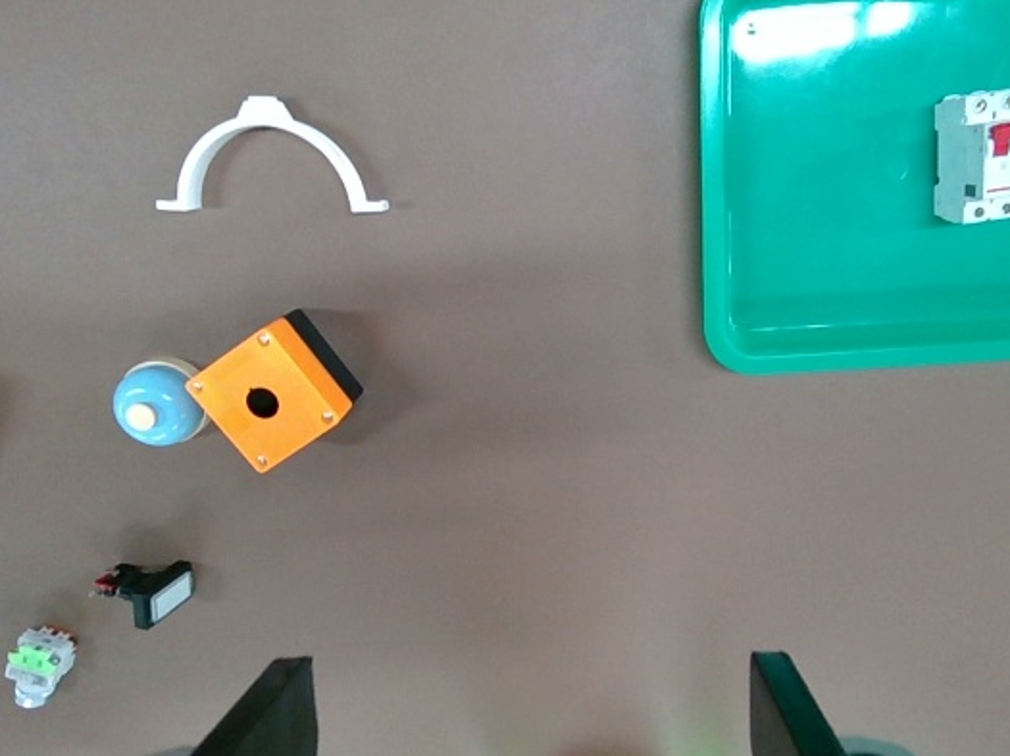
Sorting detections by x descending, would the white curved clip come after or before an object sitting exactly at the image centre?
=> after
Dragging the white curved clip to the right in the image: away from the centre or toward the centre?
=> toward the centre
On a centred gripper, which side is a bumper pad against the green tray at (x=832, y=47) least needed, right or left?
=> left
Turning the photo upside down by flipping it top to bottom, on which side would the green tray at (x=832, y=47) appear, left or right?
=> right
